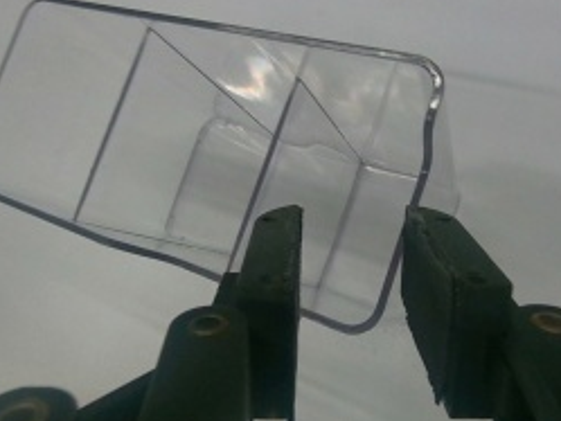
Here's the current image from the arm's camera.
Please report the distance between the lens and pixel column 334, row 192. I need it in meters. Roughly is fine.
Roughly 0.21 m
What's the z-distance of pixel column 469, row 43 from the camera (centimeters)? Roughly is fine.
Roughly 19 cm
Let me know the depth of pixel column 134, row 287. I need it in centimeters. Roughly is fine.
Roughly 24 cm
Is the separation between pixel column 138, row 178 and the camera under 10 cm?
No
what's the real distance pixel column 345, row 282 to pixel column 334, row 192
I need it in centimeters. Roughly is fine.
Roughly 4 cm
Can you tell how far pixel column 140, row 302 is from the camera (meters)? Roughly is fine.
Roughly 0.24 m
